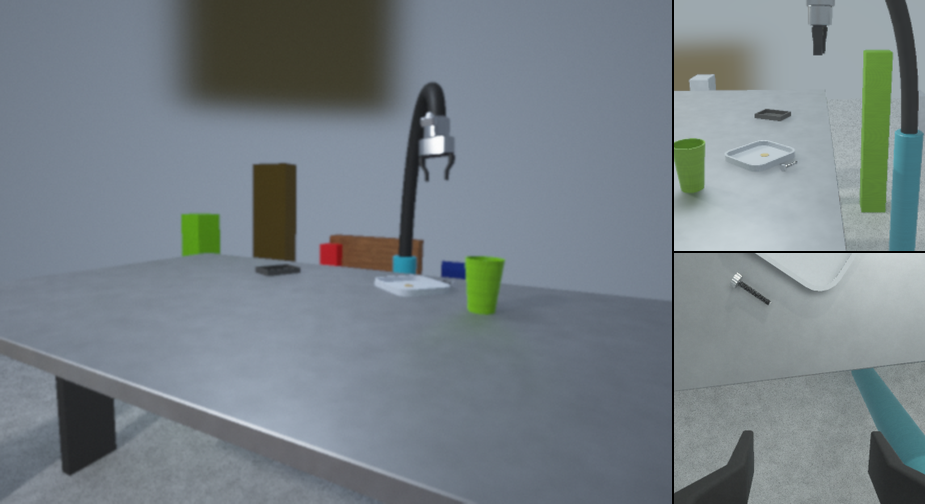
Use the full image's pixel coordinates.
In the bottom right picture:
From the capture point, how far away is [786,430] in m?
1.444

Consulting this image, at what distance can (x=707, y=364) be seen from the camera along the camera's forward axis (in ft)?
1.478

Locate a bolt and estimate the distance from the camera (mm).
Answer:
[747, 288], 408 mm

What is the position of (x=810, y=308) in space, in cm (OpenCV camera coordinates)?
(1.4, -9.4, 42.4)

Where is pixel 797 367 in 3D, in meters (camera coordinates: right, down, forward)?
(-0.002, -0.015, 0.447)

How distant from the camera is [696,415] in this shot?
1439 mm

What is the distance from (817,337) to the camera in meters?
0.434

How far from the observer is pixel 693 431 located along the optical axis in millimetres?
1461

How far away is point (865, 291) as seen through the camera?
41.5 centimetres

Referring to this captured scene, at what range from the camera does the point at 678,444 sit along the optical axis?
1480 millimetres

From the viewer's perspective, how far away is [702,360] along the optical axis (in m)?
0.449
